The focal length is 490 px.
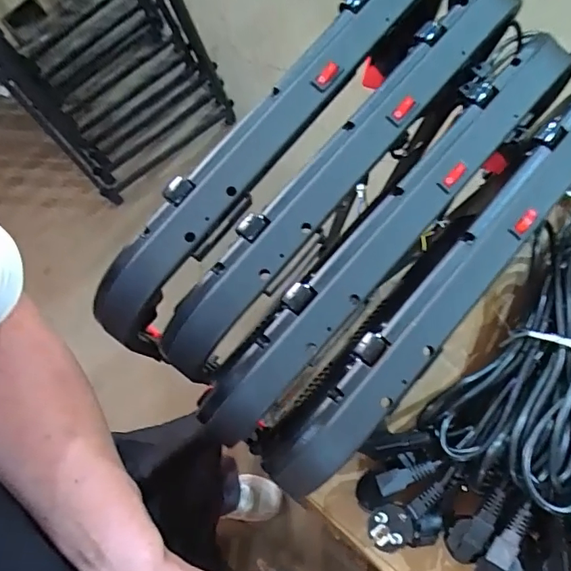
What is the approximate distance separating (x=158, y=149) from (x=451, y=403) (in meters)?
1.453

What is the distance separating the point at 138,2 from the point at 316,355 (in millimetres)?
1811

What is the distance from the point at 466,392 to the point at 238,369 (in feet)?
0.638

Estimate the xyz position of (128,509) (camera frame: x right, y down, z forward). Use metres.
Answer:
(-0.121, 0.176, 0.383)

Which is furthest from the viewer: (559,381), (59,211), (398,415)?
(59,211)

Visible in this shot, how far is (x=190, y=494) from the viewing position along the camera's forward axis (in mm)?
755

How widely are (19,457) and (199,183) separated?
0.812 feet

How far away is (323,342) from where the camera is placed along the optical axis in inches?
14.73

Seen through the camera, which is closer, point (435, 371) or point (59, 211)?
point (435, 371)

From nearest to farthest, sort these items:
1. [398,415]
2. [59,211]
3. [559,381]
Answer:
[559,381]
[398,415]
[59,211]

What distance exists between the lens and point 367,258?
38.2 centimetres

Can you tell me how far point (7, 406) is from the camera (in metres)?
0.380

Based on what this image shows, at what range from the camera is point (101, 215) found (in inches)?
65.45

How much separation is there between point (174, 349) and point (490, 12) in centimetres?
38.7

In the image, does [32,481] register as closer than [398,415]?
Yes

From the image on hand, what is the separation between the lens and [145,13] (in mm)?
1826

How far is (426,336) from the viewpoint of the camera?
355 mm

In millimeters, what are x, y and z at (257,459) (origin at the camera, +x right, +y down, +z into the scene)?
(-70, 462, 1271)

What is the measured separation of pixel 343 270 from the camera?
381 mm

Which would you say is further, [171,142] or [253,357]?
[171,142]

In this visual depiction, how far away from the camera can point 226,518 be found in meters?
1.256

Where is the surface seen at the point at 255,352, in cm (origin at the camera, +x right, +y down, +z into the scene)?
(-2.1, 5.2, 37.2)

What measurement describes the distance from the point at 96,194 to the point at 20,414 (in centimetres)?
136.3
